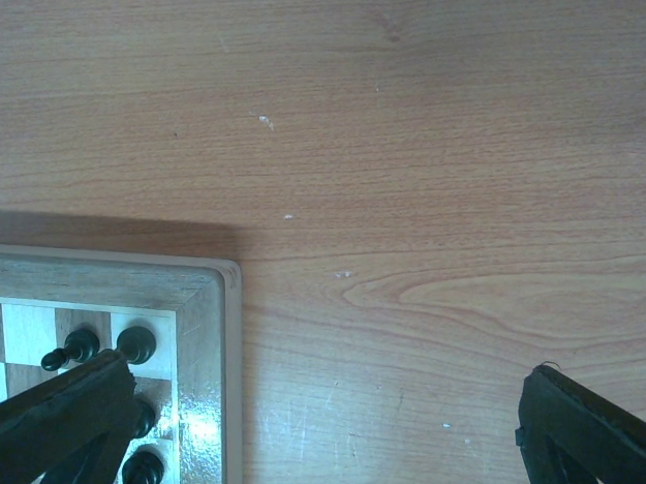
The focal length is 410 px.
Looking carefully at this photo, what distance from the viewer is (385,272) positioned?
0.191 metres

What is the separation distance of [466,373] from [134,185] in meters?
0.188

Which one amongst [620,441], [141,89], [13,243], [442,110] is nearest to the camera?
[620,441]

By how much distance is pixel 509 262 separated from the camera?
182 millimetres

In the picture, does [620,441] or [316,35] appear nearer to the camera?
[620,441]

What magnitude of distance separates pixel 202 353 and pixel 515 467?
159mm

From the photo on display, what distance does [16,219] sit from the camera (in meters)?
0.219

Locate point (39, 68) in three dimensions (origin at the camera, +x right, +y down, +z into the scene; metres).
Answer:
(-0.145, -0.089, 0.205)

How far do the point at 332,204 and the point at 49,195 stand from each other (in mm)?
152

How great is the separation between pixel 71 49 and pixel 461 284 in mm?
223

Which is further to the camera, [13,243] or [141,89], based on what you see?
[13,243]

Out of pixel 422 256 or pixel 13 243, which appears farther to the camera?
pixel 13 243

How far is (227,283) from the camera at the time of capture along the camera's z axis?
0.185m

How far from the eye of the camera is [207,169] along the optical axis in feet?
0.651

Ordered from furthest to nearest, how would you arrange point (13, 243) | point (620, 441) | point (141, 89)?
point (13, 243) > point (141, 89) > point (620, 441)

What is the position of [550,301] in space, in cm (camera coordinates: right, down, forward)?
(10.3, 2.7, 18.1)

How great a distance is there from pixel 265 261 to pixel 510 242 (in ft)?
0.376

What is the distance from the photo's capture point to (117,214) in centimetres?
20.9

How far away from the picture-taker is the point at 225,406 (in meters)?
0.190

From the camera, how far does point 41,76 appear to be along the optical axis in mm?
206

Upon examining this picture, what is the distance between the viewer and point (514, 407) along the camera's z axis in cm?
19.0

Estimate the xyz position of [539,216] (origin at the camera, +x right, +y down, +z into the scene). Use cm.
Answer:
(9.6, -1.1, 17.7)
